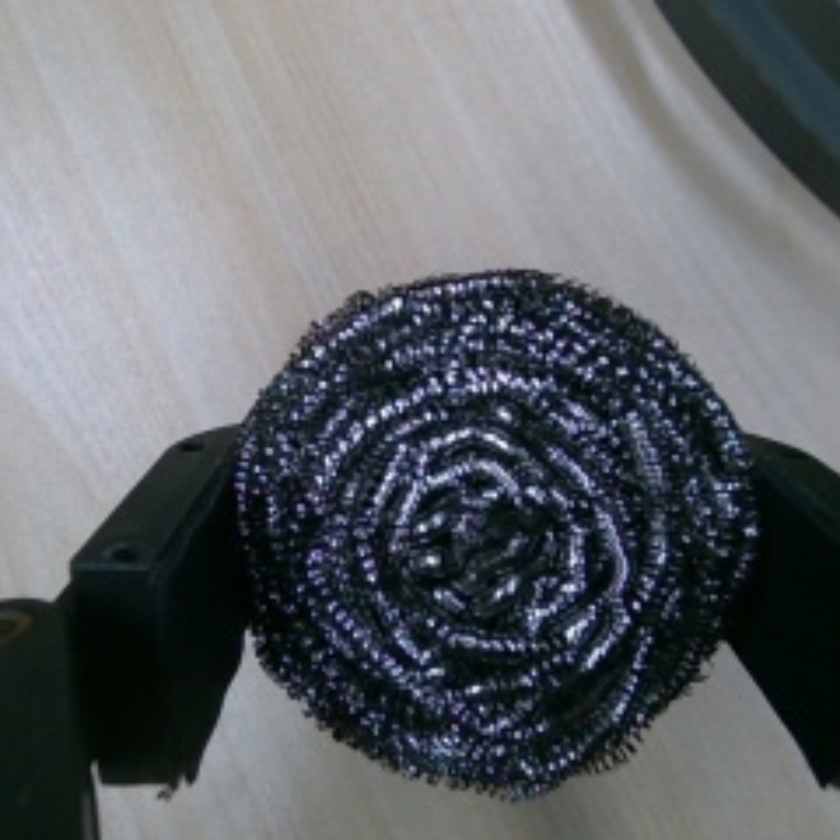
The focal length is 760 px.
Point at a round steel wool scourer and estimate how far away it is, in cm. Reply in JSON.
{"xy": [495, 498], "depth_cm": 7.7}
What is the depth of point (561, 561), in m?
0.077
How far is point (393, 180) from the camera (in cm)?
16.3
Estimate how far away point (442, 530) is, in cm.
7.8
